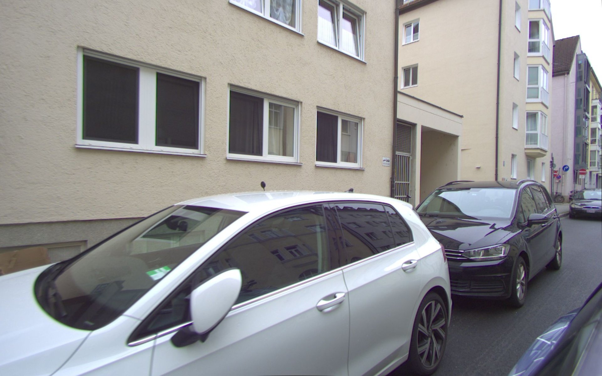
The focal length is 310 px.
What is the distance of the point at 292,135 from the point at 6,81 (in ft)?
15.7

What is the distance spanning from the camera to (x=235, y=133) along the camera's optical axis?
19.9 ft

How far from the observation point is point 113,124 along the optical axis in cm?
460

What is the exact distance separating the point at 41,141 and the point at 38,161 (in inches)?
9.8

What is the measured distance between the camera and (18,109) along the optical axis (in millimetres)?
3818

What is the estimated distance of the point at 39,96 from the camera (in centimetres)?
396

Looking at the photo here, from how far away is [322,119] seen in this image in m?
7.61

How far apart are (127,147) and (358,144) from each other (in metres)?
5.65

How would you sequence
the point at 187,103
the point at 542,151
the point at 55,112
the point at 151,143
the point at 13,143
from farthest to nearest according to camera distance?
the point at 542,151 > the point at 187,103 > the point at 151,143 > the point at 55,112 > the point at 13,143

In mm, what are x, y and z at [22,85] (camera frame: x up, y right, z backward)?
(1176, -3391, -3843)

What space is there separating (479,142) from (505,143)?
46.9 inches

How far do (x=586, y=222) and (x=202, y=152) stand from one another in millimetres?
15732

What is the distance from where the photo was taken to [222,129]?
5607 millimetres

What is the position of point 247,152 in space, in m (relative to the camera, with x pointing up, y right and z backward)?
(0.60, -0.98, -6.11)

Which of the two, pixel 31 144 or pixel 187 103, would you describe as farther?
pixel 187 103

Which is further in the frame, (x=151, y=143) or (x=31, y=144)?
(x=151, y=143)

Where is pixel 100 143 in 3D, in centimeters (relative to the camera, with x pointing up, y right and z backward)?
(56, -284, -449)

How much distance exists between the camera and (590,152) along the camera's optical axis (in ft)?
123

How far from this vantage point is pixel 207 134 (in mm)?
5449

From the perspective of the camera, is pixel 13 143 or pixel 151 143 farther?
pixel 151 143

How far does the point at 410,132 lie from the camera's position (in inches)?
412

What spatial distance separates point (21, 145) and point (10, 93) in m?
0.61

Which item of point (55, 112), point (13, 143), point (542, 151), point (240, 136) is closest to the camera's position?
point (13, 143)
